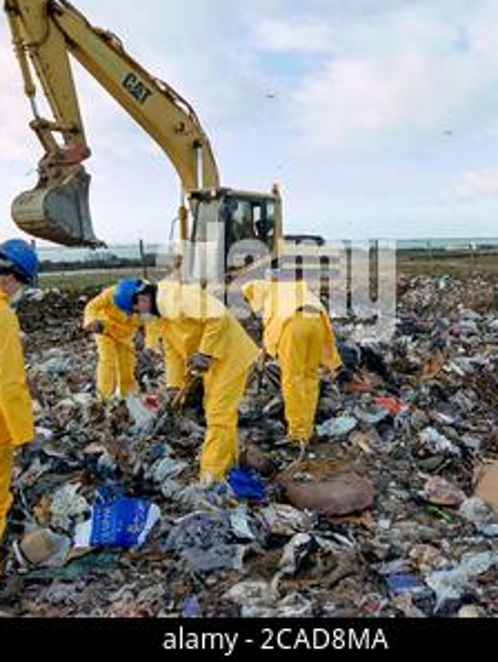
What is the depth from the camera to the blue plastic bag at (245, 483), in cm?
406.2
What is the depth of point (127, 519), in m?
3.562
